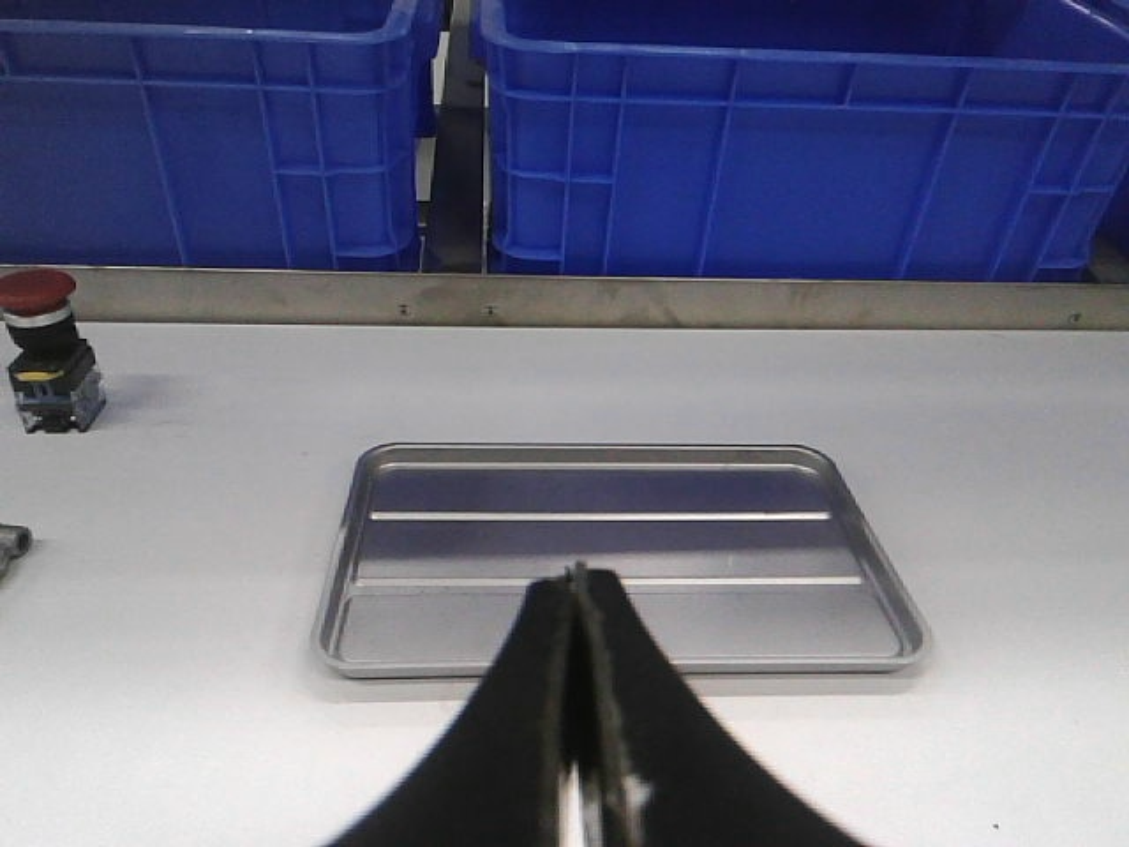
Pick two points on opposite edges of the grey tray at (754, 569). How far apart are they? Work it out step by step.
True span ≈ 23.8 cm
Edges: (332, 561), (888, 561)
Span in pixels = 888 - 332 = 556 px
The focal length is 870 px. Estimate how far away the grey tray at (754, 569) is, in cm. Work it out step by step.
Distance = focal length · true span / span in pixels = 870 · 23.8 / 556 = 37.2 cm
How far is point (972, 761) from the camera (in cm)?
30.2
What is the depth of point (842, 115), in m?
0.52
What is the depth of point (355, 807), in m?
0.28
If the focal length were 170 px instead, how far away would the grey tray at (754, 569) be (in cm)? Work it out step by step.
Distance = focal length · true span / span in pixels = 170 · 23.8 / 556 = 7.3 cm
